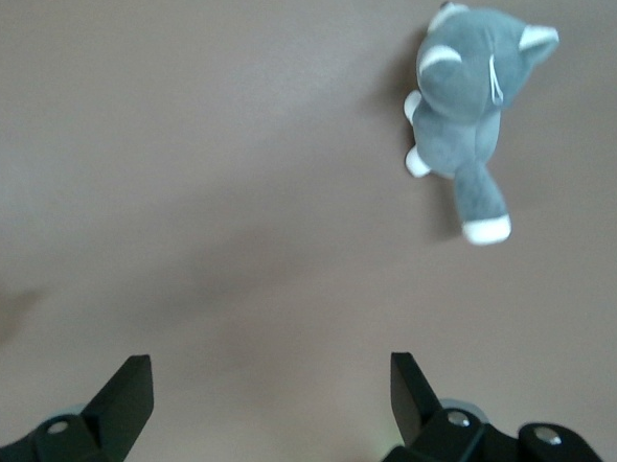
The alignment correction needed for the toy located at (478, 54) in the gripper's own frame is 0.19 m to the right and 0.19 m up.
The remaining forward travel before the fingers are even with the toy located at (478, 54) is 0.25 m.
